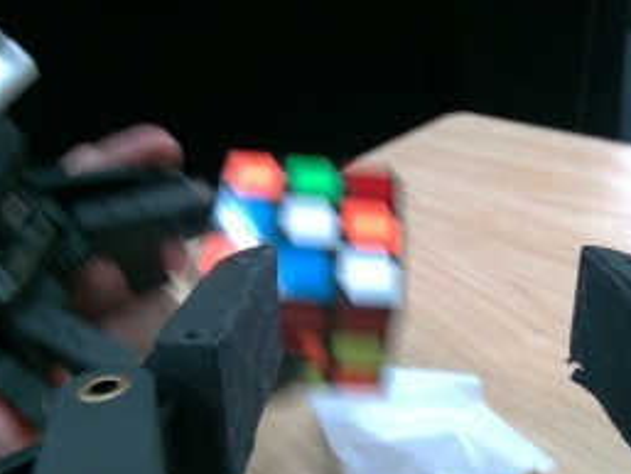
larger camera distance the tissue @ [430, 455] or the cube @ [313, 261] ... the tissue
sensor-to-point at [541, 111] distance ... 1.345 m
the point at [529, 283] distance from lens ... 0.360 m
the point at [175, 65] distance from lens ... 1.060 m
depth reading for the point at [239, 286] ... 0.082 m
